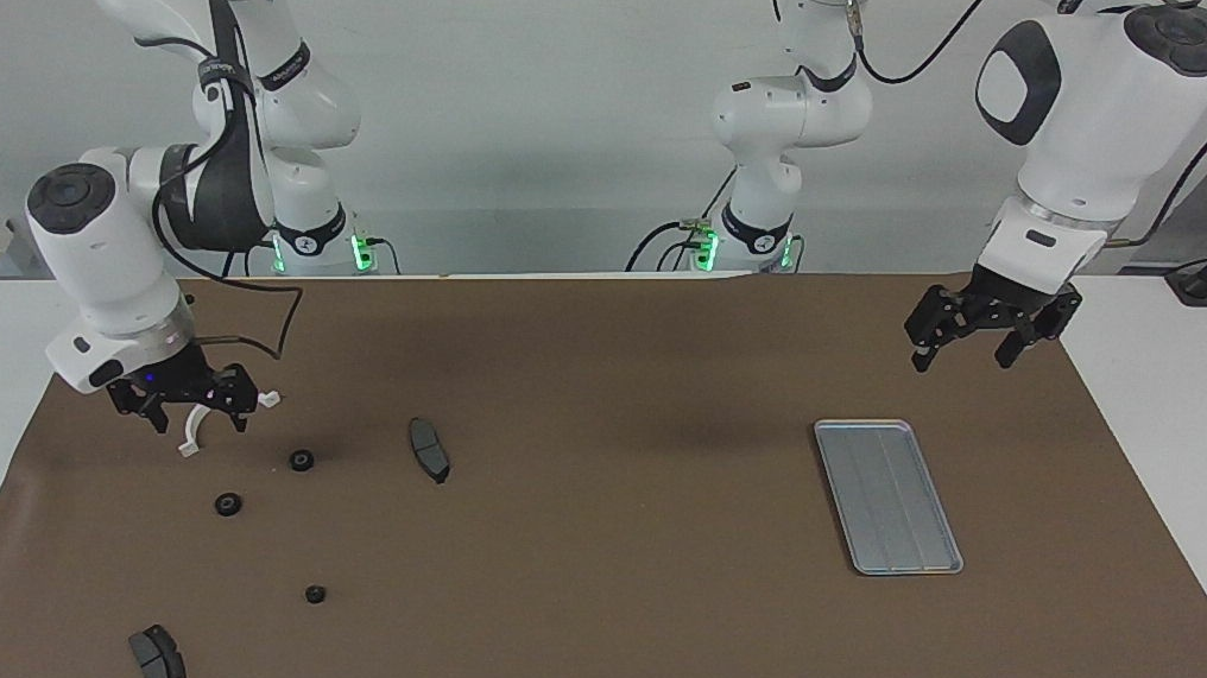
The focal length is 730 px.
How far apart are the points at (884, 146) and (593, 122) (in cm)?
73.6
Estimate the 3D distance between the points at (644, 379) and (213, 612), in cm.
67.4
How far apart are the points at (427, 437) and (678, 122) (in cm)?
110.9
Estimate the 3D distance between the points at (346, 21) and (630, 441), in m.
1.09
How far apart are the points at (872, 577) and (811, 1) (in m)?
0.77
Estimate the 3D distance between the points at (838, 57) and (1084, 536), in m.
0.74
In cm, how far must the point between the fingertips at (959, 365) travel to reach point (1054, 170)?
24.0
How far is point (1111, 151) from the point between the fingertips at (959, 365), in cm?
27.2
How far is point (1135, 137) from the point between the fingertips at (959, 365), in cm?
28.5
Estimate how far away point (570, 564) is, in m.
0.94
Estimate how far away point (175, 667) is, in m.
0.85
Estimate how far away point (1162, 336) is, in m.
1.20
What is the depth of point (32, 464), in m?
1.00
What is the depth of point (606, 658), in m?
0.87
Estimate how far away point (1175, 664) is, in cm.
88.4
